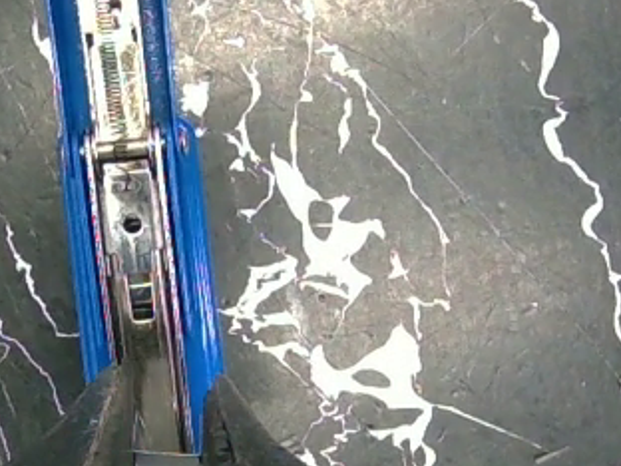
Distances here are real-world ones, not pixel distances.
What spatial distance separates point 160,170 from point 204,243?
29 millimetres

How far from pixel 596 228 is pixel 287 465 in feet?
0.440

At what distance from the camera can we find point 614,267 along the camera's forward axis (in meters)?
0.207

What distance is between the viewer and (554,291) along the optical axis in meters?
0.206

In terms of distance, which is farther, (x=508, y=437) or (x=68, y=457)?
(x=508, y=437)

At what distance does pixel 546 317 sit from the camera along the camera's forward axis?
8.13 inches

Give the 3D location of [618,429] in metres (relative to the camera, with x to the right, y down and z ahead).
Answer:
(0.079, 0.051, 0.214)

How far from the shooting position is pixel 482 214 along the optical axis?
0.655 feet

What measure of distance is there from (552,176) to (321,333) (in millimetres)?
67

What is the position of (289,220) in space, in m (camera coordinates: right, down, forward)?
(-0.006, -0.003, 0.191)

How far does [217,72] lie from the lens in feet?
0.603

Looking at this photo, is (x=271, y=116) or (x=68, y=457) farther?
(x=271, y=116)

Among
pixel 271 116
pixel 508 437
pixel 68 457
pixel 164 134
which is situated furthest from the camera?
pixel 508 437

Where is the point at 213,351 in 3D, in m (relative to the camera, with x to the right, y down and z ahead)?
(-0.023, 0.028, 0.182)

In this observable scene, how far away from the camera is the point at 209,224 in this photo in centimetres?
18.8

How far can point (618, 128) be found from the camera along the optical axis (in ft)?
0.665

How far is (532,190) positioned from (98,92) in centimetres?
10.7

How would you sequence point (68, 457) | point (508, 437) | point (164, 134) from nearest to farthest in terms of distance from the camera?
point (68, 457)
point (164, 134)
point (508, 437)

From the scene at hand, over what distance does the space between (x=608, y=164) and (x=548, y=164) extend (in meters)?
0.015

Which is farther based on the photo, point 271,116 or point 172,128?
point 271,116

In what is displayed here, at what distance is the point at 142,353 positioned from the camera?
16.1 cm

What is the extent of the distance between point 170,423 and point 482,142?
0.099m

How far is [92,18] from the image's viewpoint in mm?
155
